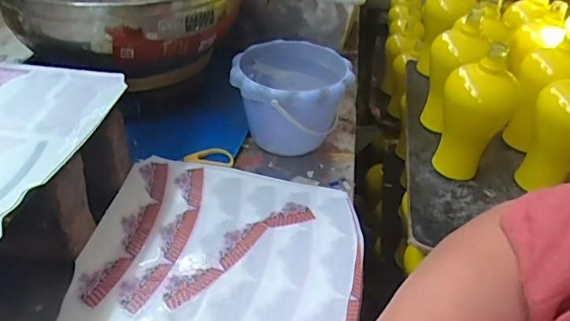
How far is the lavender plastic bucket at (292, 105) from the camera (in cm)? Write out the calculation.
Edge pixels: (229, 81), (355, 81)
Physical size ≈ 17.0 cm
Size in pixels = 355 - 229 = 126 px
Focal length ≈ 480 px
Distance from the camera = focal length · physical size / size in pixels = 480 · 17.0 / 126 = 64.8 cm
